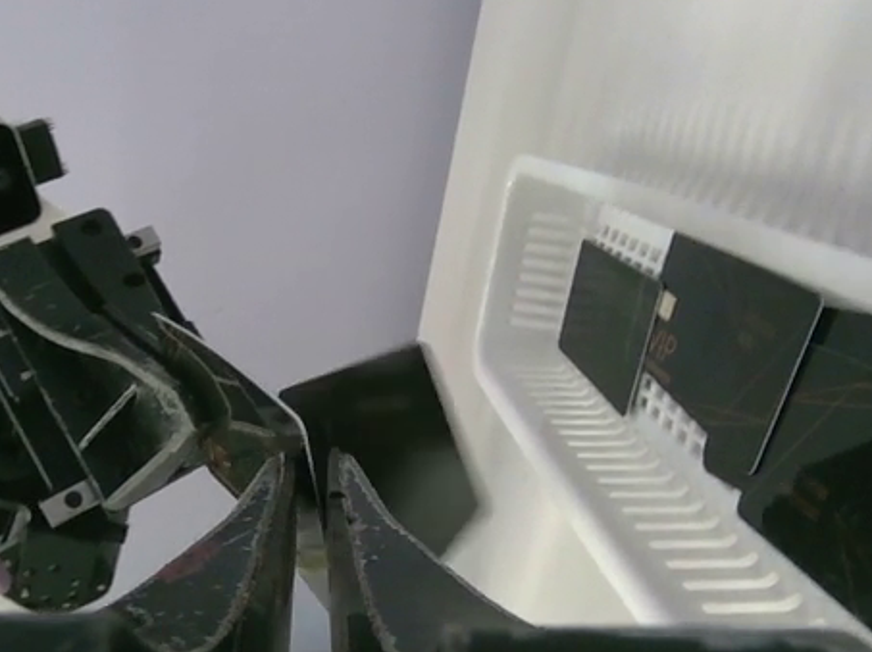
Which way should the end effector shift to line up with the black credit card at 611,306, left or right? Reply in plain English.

Right, I think.

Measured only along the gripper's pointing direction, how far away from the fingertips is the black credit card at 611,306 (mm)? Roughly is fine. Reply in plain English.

135 millimeters forward.

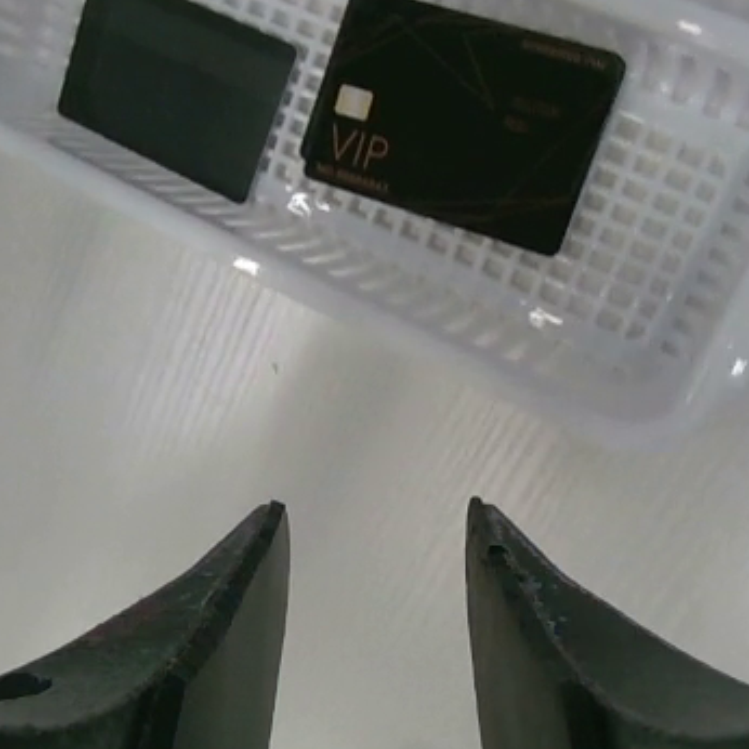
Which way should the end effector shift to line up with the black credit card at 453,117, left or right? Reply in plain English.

Right, I think.

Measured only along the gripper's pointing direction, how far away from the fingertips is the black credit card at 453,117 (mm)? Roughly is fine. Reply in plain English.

145 millimeters forward.

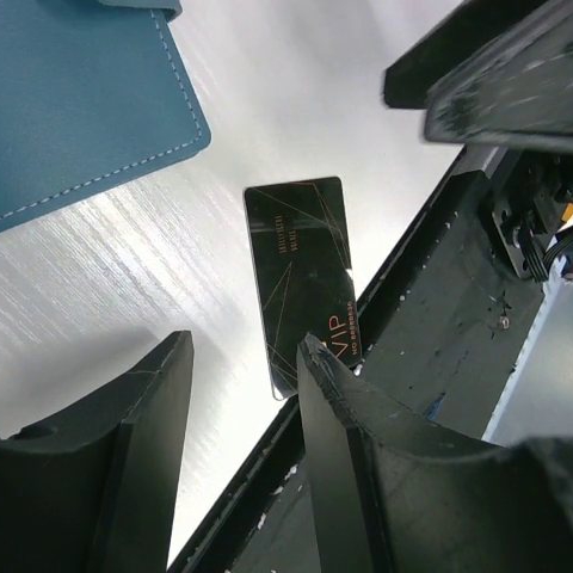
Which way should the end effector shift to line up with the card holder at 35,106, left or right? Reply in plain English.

Left, I think.

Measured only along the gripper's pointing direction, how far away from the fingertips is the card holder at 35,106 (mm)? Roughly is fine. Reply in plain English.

24 millimeters forward.

